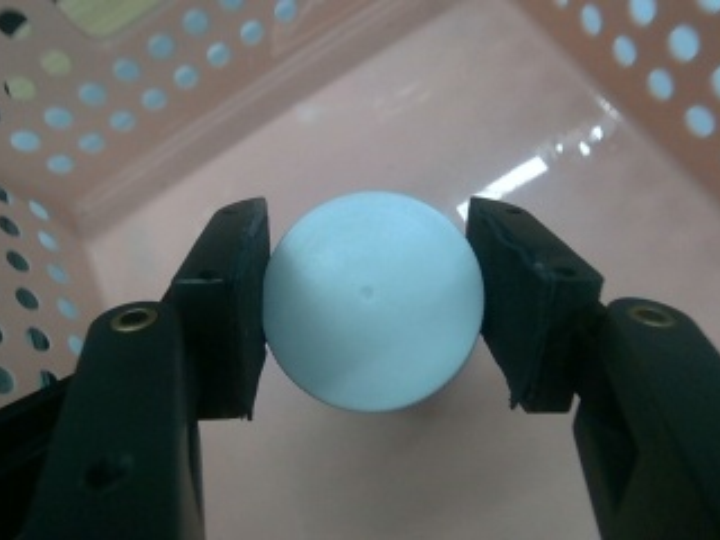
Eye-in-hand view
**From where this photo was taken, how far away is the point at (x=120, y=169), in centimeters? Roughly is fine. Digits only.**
19

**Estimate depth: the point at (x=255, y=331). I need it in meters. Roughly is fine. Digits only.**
0.09

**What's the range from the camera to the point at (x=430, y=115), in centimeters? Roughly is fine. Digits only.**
18

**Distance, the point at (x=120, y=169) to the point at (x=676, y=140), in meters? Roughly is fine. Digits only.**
0.20

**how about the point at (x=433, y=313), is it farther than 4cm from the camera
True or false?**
true

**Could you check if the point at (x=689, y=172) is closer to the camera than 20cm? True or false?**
true

